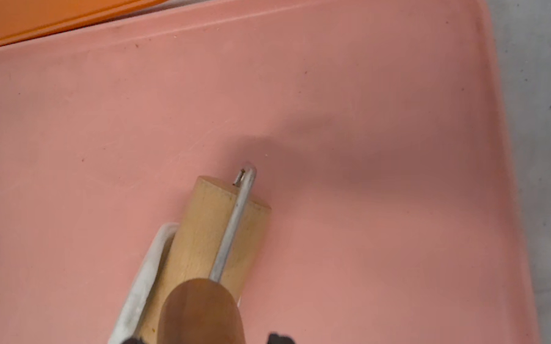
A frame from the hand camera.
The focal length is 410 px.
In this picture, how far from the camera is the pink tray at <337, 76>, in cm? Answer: The depth is 21.9 centimetres.
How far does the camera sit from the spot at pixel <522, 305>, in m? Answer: 0.198 metres from the camera.
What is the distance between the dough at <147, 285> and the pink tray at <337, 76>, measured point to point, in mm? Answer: Roughly 138 millimetres.
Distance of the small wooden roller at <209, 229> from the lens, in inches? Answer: 7.0 inches from the camera.
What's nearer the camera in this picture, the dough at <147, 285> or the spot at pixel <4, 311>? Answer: The dough at <147, 285> is nearer the lens.
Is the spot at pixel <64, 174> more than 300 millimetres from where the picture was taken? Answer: no
